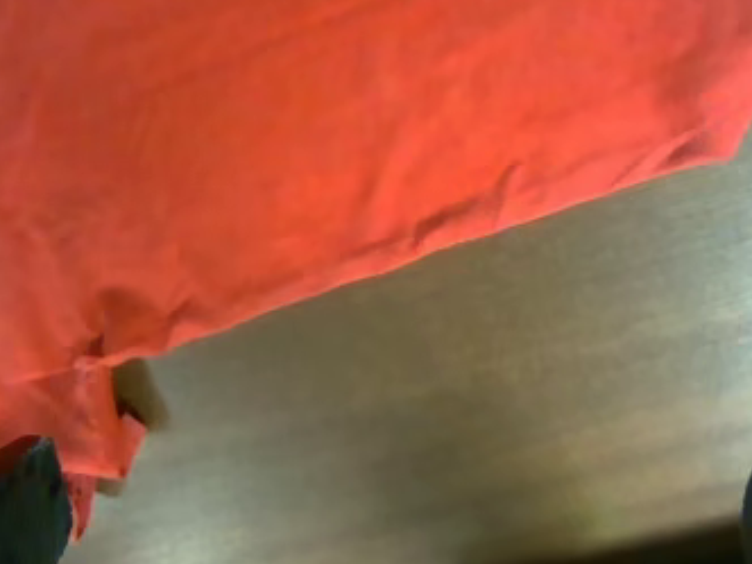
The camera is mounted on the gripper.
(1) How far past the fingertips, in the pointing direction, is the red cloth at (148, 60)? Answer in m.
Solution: 0.285 m or so.
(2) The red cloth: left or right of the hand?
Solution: Easy: left.
